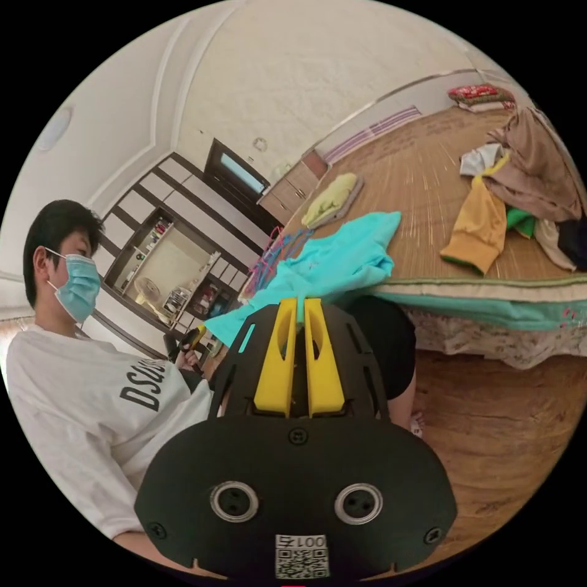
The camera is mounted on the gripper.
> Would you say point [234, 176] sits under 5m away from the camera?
yes
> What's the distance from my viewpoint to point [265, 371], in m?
Estimated at 0.070m.
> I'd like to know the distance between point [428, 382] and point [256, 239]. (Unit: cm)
Roughly 352.4cm.
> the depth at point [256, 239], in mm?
3440mm, roughly.
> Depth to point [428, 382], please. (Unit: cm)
Looks like 52.7cm.
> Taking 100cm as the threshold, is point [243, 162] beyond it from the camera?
yes
